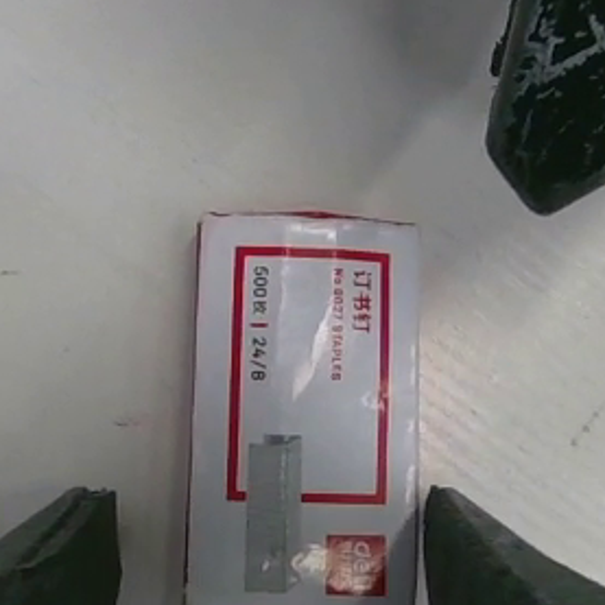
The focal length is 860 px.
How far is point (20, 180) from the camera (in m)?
0.159
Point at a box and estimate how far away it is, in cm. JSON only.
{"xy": [304, 422], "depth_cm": 14.5}
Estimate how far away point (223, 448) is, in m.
0.143
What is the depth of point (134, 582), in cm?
15.3
